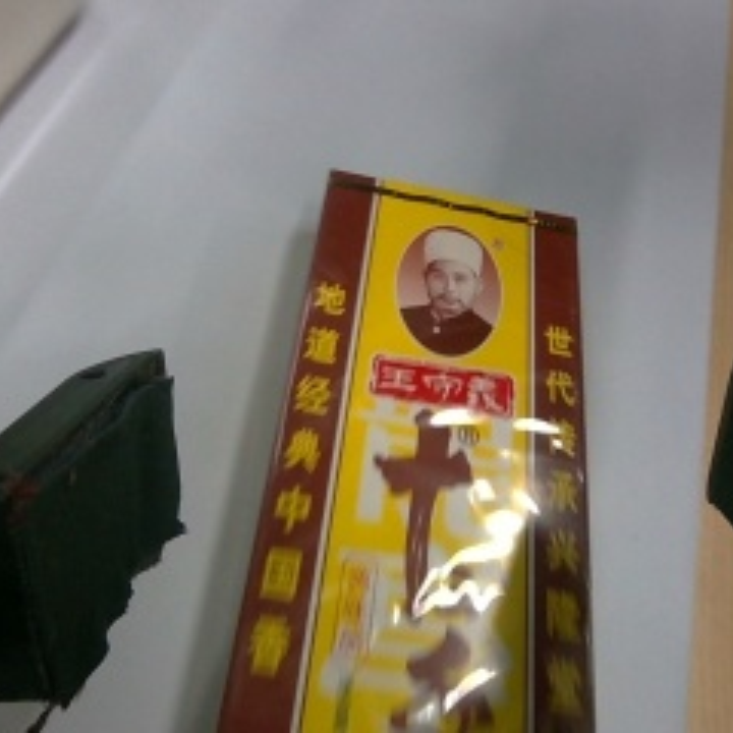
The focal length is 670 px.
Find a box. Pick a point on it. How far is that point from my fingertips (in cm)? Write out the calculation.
Where the fingertips would meet: pixel (438, 411), depth ≈ 11.4 cm
Box: pixel (416, 618), depth ≈ 10.7 cm
Ahead = object depth − fingertip depth = 10.7 − 11.4 = -0.7 cm
Right of the fingertips ≈ -0.4 cm
Down from the fingertips ≈ 3.3 cm
Total distance = √(ahead² + right² + down²) = √((-0.7)² + (-0.4)² + 3.3²) = 3.4 cm
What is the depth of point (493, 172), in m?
0.193
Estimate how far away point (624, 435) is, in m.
0.157
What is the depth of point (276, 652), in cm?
10.1
